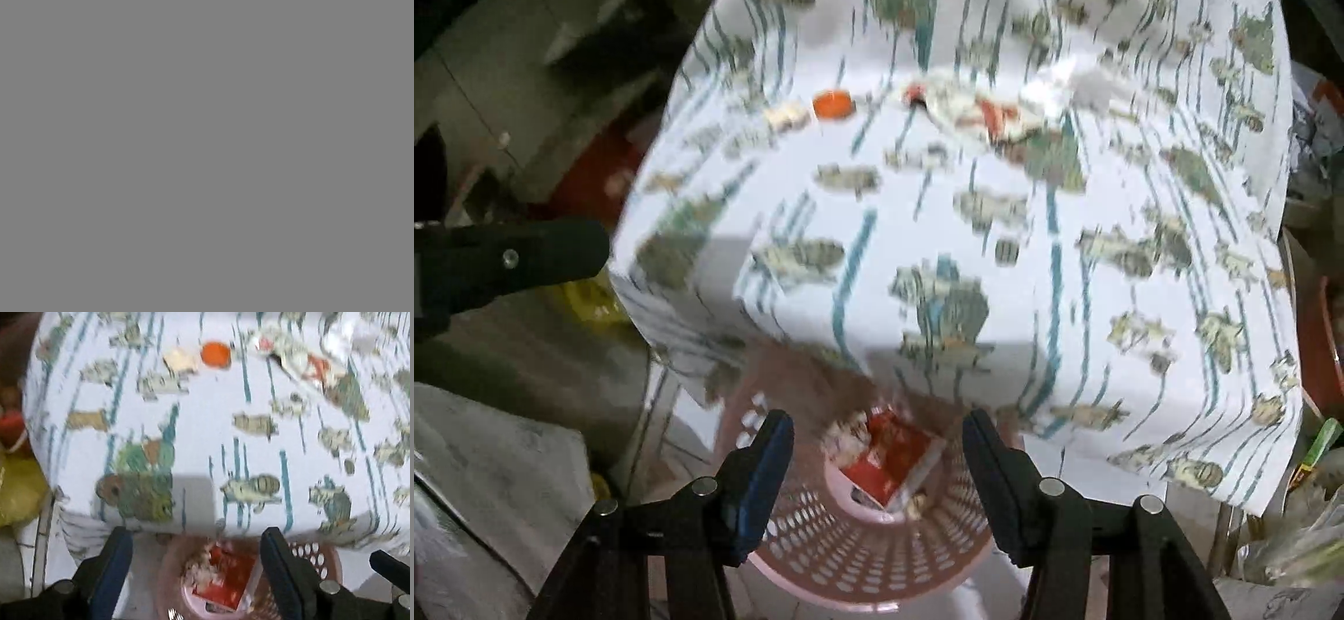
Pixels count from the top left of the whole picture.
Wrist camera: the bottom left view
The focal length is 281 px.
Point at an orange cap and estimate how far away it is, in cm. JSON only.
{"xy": [216, 353], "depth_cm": 29.0}
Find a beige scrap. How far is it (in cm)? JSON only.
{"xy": [181, 360], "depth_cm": 28.4}
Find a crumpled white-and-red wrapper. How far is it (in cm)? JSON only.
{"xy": [295, 360], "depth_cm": 29.4}
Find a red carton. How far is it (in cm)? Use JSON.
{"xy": [222, 582], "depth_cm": 48.5}
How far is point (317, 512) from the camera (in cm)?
23.4
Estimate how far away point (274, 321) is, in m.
0.33
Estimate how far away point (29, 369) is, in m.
0.29
